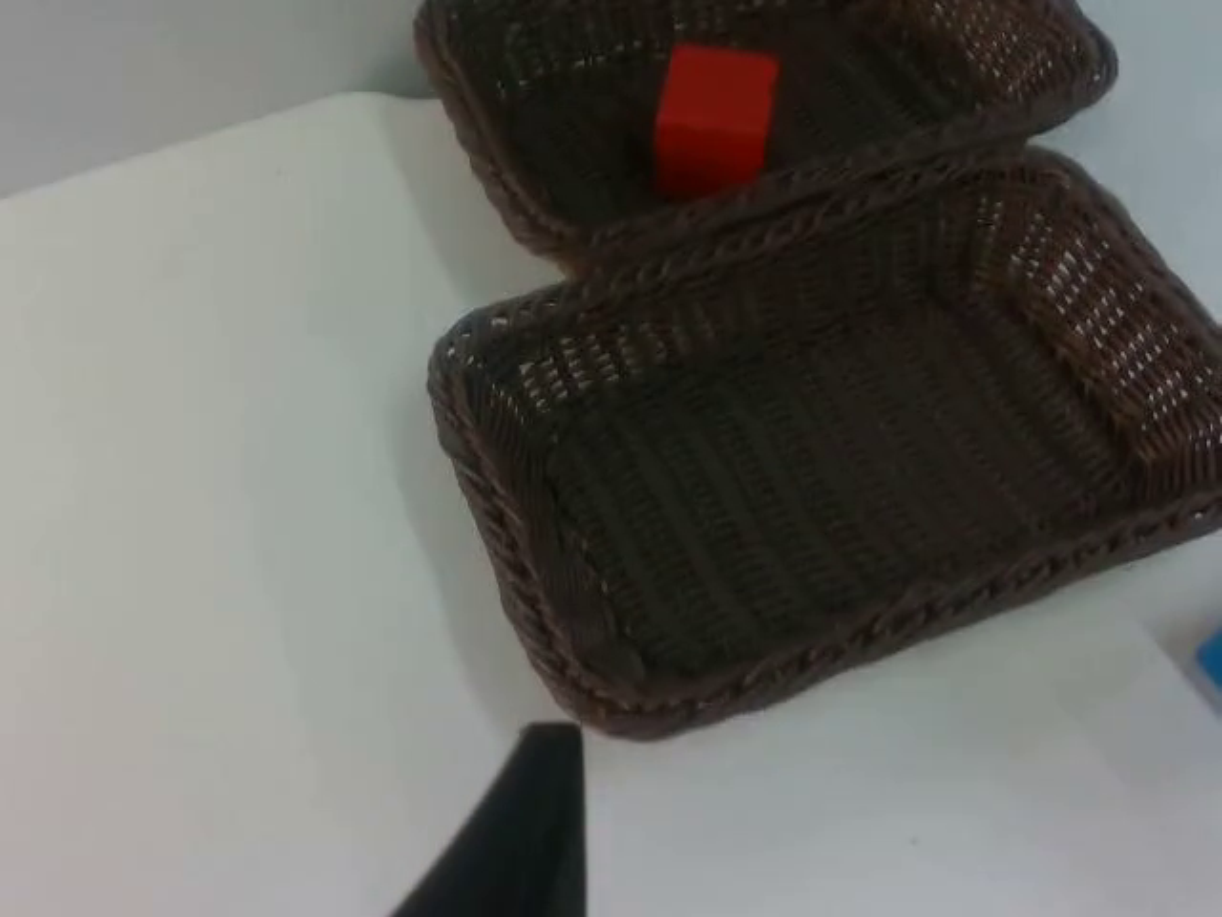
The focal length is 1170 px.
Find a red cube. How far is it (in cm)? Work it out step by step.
Position in the image: (715, 113)
Edges: (656, 116), (768, 134)
Size in pixels = √((768 - 656)² + (134 - 116)²) = 113 px
Actual size ≈ 5.0 cm
Depth = focal length · actual size / size in pixels = 1170 · 5.0 / 113 = 51.8 cm
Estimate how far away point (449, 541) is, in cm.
48.5
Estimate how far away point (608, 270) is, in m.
0.479
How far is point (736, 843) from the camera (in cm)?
41.8
